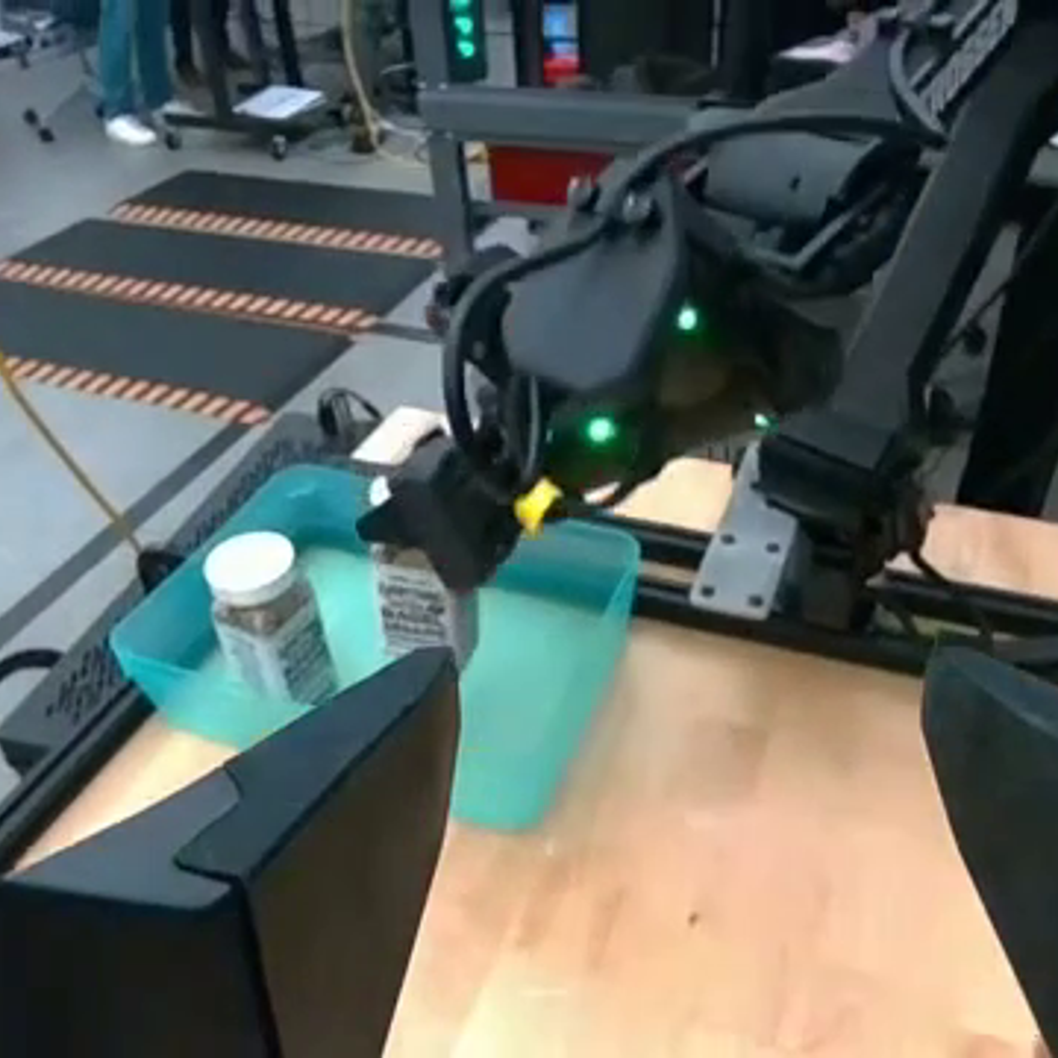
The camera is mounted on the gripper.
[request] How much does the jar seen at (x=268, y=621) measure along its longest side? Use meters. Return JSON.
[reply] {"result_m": 0.091}
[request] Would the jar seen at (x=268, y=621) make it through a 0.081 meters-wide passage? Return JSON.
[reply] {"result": true}
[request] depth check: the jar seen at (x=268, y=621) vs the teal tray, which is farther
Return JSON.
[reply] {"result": "teal tray"}
